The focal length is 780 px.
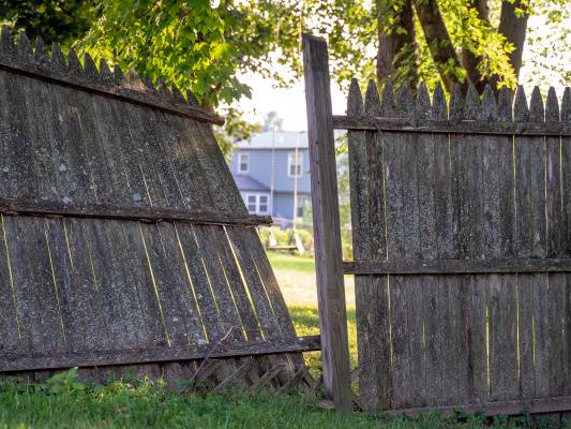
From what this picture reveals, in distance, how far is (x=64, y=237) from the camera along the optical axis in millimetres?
5268

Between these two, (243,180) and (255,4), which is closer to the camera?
(255,4)

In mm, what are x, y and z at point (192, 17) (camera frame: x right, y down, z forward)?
(-888, -1871, 7386)

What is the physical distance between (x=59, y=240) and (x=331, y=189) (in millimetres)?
1905

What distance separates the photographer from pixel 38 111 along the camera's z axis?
213 inches

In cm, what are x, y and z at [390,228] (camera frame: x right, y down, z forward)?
(77, 11, 571)

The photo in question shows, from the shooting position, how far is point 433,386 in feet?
19.0

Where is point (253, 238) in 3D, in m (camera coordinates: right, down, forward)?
(-0.26, 0.20, 6.32)

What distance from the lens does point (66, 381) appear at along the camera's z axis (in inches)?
183

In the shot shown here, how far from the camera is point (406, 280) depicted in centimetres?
574

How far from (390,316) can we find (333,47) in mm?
9364

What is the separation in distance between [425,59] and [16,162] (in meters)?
7.17

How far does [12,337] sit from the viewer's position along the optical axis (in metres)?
4.88

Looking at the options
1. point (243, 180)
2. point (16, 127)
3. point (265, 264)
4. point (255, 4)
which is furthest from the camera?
point (243, 180)

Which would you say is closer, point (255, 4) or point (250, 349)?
point (250, 349)

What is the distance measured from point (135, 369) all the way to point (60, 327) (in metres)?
0.60

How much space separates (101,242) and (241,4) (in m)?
8.49

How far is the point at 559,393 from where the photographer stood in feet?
19.9

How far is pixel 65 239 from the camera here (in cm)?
526

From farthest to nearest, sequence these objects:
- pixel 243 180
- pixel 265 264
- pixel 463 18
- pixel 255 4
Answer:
1. pixel 243 180
2. pixel 255 4
3. pixel 463 18
4. pixel 265 264

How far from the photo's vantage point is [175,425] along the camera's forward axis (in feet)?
13.9

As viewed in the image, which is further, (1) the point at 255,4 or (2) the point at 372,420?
(1) the point at 255,4

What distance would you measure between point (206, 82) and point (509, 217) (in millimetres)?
3130
